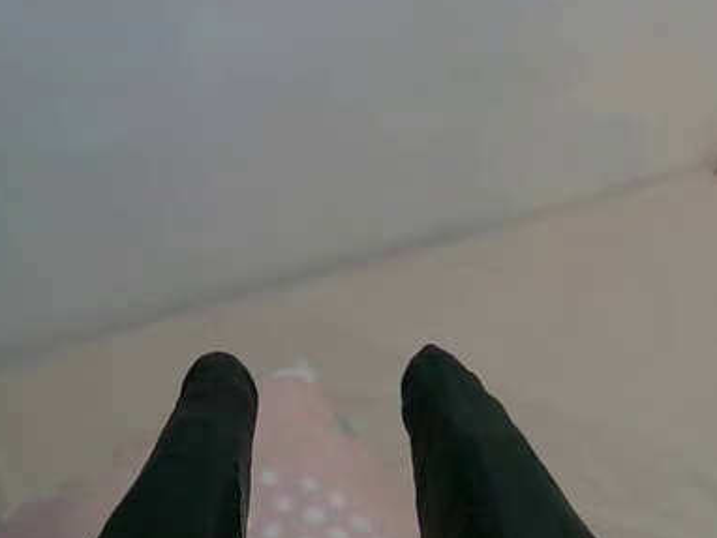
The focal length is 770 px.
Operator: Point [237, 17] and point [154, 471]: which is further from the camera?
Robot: point [237, 17]
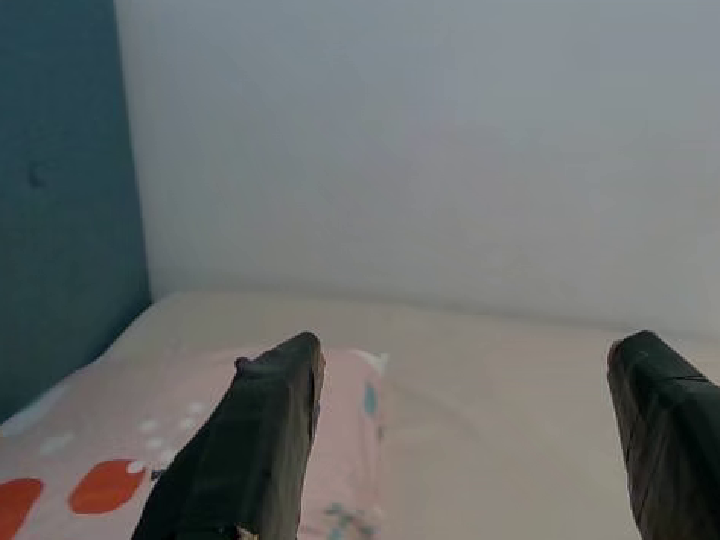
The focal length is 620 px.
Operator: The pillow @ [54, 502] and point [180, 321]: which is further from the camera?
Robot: point [180, 321]
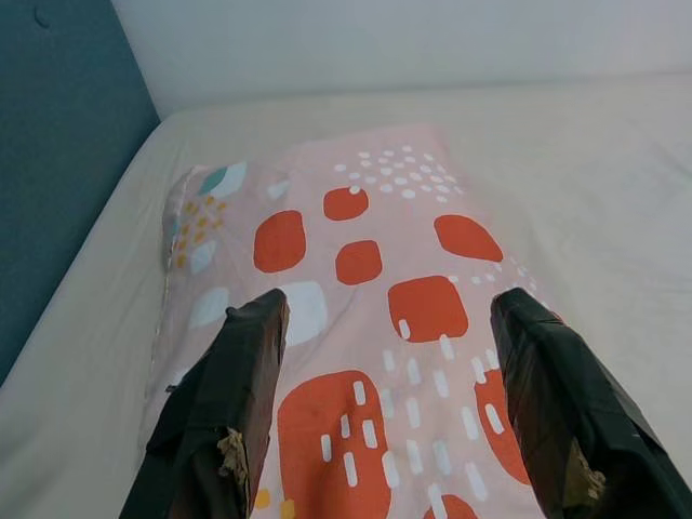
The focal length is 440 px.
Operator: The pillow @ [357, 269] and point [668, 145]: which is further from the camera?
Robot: point [668, 145]
